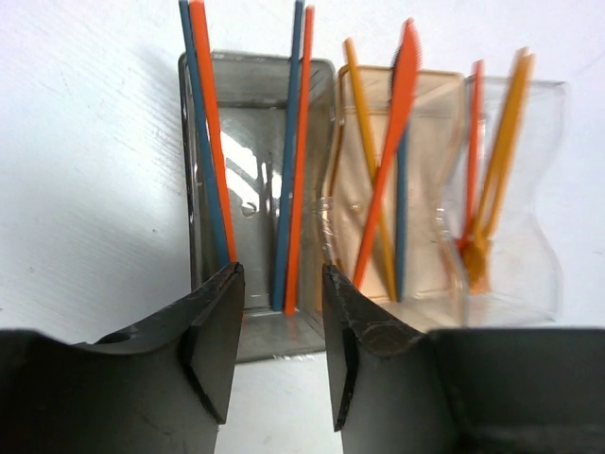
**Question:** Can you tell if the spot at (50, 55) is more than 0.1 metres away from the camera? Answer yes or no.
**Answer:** yes

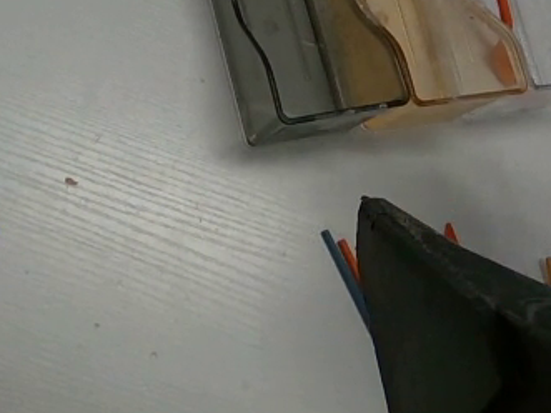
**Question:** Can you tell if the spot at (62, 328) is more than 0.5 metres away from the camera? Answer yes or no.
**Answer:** no

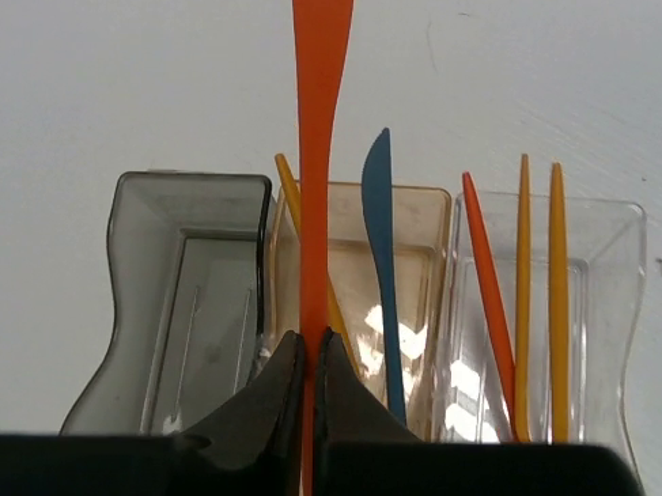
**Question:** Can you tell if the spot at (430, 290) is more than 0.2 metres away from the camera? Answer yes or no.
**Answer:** yes

